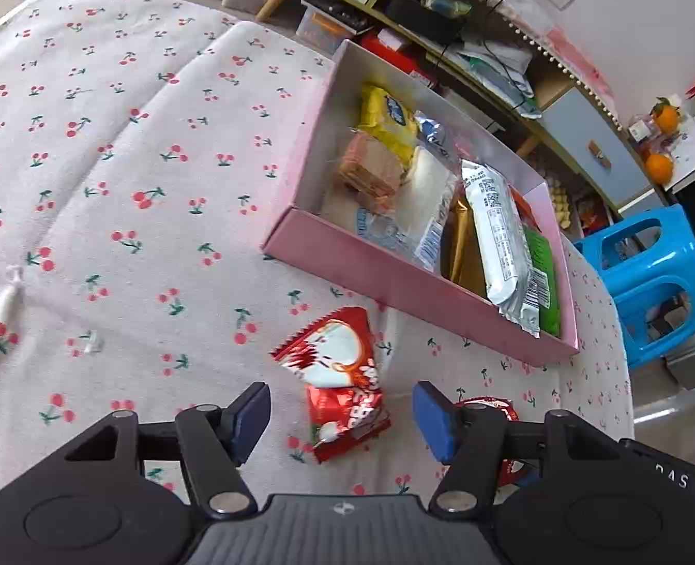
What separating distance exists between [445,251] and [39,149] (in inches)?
11.10

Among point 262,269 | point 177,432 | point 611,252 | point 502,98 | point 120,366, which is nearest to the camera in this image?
point 177,432

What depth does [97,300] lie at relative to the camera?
15.2 cm

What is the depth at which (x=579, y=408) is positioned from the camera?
314mm

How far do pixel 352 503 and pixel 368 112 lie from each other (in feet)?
0.89

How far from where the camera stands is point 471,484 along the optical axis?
6.3 centimetres

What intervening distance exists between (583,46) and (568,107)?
0.32 meters

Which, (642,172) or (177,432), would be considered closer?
(177,432)

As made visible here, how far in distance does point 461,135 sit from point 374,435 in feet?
0.91

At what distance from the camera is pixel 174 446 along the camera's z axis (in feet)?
0.27

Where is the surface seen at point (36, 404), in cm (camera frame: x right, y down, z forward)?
(-13.4, 5.1, 11.9)

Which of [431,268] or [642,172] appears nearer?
[431,268]

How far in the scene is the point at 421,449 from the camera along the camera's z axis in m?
0.21

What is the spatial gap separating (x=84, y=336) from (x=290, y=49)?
29.5 cm

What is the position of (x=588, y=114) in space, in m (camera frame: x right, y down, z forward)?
(0.672, -0.476, 0.846)

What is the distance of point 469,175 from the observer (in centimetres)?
28.1

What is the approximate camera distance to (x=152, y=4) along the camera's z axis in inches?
9.77

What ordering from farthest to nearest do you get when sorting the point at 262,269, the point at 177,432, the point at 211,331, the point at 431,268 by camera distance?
the point at 431,268
the point at 262,269
the point at 211,331
the point at 177,432

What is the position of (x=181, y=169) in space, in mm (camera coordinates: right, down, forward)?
(-96, -66, 202)

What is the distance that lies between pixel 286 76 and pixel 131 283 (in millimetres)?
214

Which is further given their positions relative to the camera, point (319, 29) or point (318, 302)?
point (319, 29)

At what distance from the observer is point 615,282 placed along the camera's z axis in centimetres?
83.3

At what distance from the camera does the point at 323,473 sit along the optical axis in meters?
0.17
